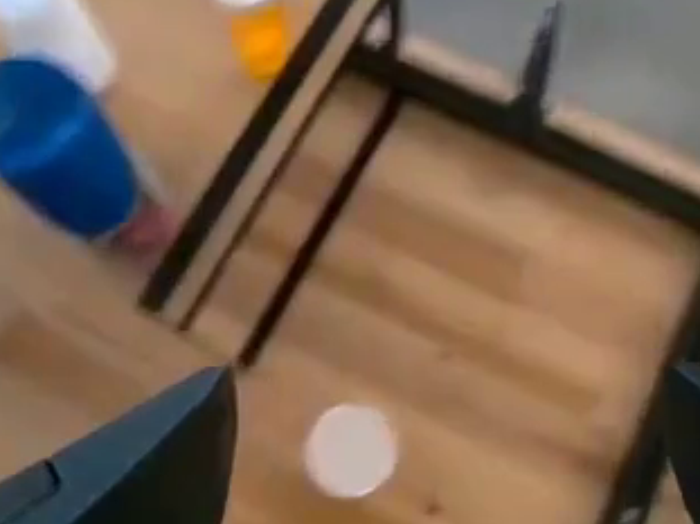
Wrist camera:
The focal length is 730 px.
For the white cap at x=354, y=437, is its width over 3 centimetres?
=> yes
